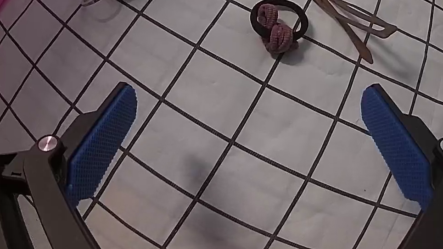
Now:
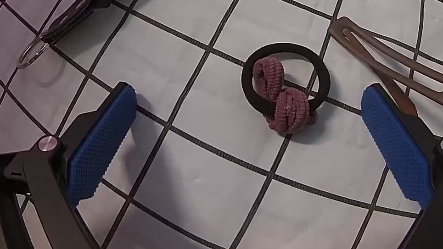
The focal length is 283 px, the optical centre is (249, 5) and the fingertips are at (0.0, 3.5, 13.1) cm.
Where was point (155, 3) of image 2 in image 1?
out of view
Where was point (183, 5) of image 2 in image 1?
out of view
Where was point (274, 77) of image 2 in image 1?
[271, 16]
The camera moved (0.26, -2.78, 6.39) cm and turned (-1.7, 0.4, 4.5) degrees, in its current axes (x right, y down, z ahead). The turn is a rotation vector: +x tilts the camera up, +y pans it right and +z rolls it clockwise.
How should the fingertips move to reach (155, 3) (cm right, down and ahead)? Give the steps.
Match in image 1: out of view, so can't triangulate
Estimated depth ≈ 13.7 cm
Right of the camera ≈ -4.8 cm
Down from the camera ≈ -0.1 cm
Offset = (right, down, depth) - fingertips = (-4.8, -0.1, 13.7) - (0.0, 3.5, 13.1) = (-4.8, -3.6, 0.6) cm
Would closing now pinch that exact spot? no
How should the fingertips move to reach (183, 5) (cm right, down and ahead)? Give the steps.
Match in image 1: out of view, so can't triangulate
Estimated depth ≈ 13.6 cm
Right of the camera = (x - centre x) * depth / focal length = (183 - 249) * 13.6 / 283 = -3.2 cm
Down from the camera = (y - centre y) * depth / focal length = (5 - 5) * 13.6 / 283 = 0.0 cm
Offset = (right, down, depth) - fingertips = (-3.2, 0.0, 13.6) - (0.0, 3.5, 13.1) = (-3.2, -3.5, 0.5) cm
Would closing now pinch that exact spot? no
